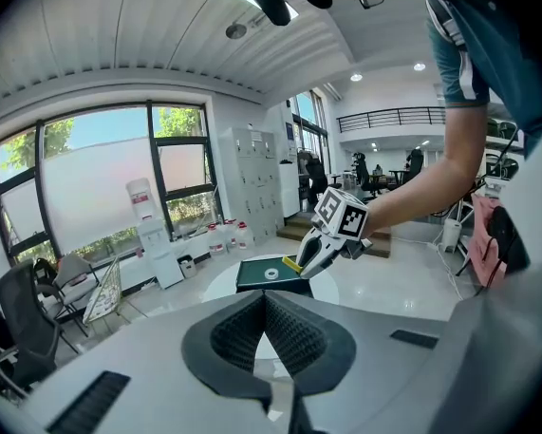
more distant of the point at [363, 134] / the point at [268, 151]:
The point at [363, 134]
true distance the point at [363, 134] to the point at [269, 195]:
8.42 metres
the point at [342, 301] camera distance:
1.37 metres
depth at the point at [208, 105]:
2.40 metres
direct distance the point at [208, 105]–the point at [225, 126]:
0.60 metres
